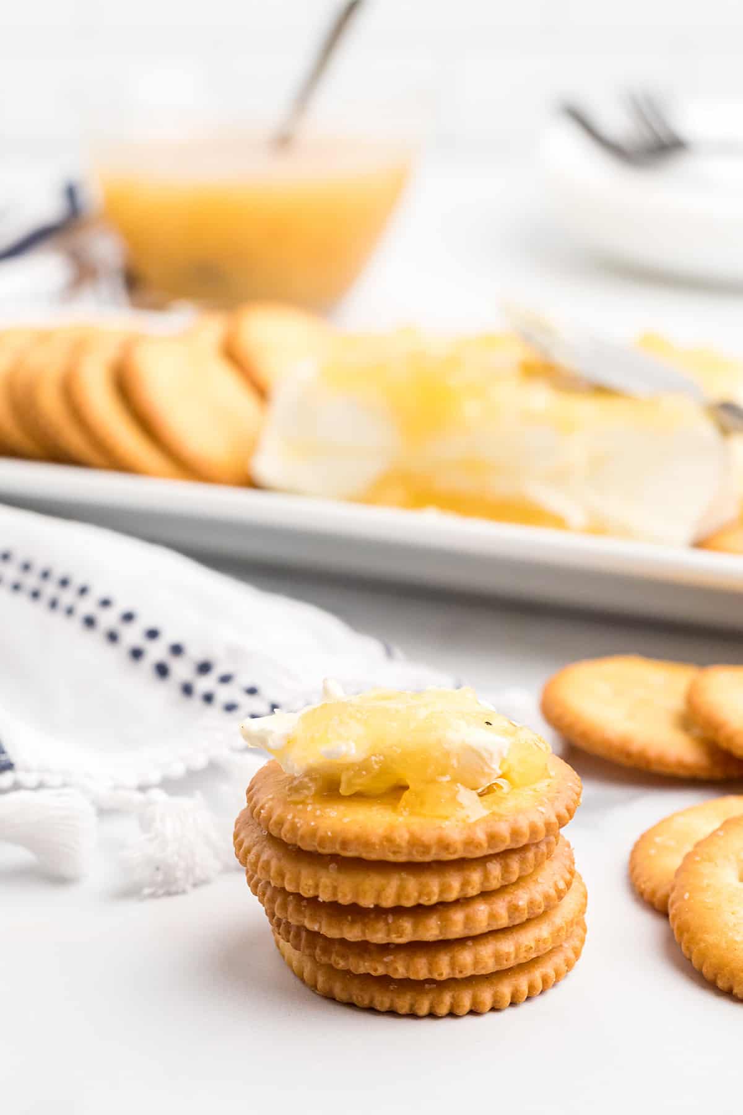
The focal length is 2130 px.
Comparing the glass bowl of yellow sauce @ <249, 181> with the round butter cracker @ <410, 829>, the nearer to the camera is the round butter cracker.
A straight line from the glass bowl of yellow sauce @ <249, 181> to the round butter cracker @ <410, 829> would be 0.422 m long.
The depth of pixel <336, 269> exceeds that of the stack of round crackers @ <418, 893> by 0.430 m.
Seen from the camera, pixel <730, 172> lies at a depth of 0.847 m.
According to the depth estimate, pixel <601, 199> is 0.793 m from the camera.
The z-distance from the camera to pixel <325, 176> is 0.697 m.
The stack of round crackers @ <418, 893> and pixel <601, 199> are 0.536 m apart.
